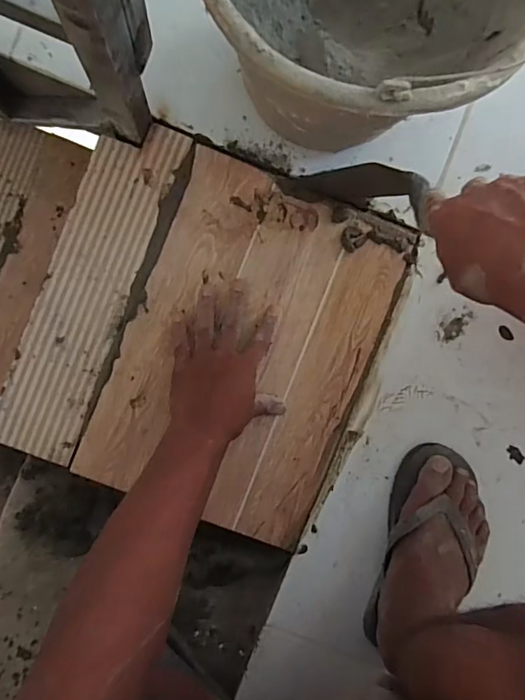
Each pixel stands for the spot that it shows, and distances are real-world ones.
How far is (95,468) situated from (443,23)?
0.577 metres

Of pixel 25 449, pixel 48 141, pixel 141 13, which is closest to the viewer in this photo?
pixel 141 13

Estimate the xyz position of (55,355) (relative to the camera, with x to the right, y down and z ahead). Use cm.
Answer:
(-23.4, 0.7, 55.3)

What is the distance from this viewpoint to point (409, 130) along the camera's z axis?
59.6 centimetres

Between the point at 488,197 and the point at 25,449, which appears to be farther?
the point at 25,449

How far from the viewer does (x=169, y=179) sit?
22.23 inches

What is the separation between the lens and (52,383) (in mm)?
551

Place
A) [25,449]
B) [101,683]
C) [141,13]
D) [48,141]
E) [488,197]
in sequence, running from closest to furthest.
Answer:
[101,683]
[488,197]
[141,13]
[25,449]
[48,141]

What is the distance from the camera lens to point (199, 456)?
1.390 feet

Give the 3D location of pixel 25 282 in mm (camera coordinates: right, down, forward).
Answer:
(-361, -102, 743)

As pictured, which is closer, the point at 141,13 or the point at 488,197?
the point at 488,197

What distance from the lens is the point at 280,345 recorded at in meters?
0.583

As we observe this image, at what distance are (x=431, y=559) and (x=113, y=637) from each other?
0.356m

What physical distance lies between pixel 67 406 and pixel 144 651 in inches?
12.16

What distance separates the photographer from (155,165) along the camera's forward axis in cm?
56.2

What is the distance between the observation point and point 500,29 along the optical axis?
17.97 inches

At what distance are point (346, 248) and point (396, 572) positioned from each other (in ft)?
1.199

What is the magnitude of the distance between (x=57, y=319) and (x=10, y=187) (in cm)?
31.6

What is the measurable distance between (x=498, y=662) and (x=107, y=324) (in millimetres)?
460

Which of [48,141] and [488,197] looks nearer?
[488,197]

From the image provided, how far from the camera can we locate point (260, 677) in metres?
0.580

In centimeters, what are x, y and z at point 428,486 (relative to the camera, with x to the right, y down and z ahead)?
(18.5, 15.4, 57.4)

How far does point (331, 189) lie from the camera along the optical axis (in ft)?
1.920
